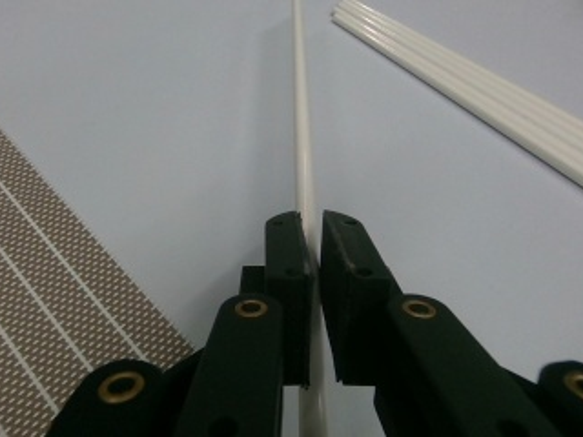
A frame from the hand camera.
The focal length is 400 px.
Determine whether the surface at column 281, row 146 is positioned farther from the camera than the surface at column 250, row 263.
yes
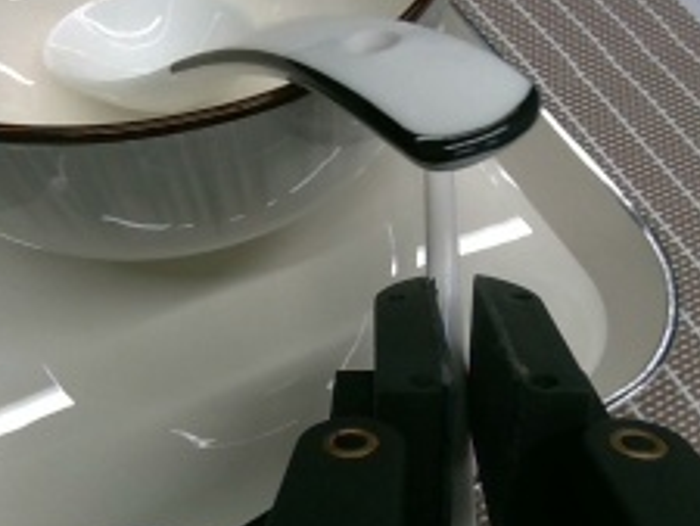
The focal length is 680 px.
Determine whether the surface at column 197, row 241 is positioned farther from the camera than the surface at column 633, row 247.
no
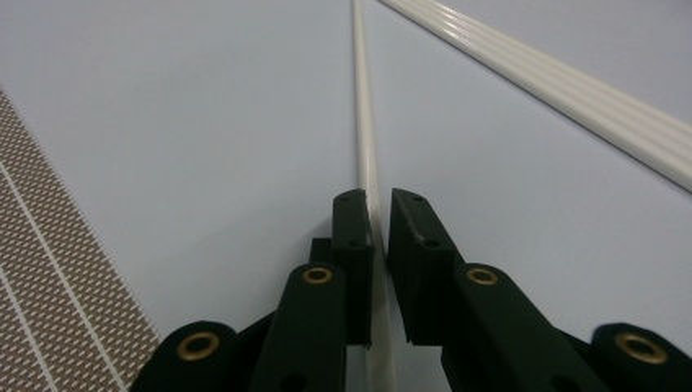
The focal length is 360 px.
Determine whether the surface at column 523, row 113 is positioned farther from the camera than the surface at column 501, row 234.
yes
